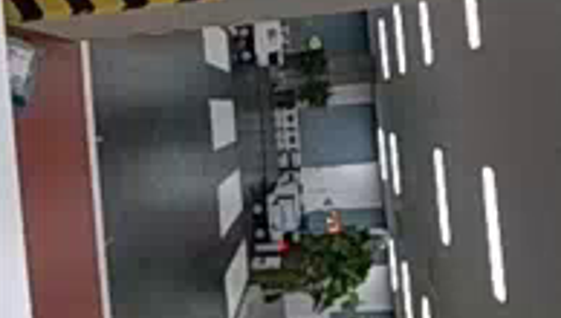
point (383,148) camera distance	8.85 meters
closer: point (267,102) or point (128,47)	point (128,47)
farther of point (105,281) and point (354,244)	point (354,244)
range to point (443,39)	7.30 meters
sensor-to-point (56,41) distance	2.67 meters
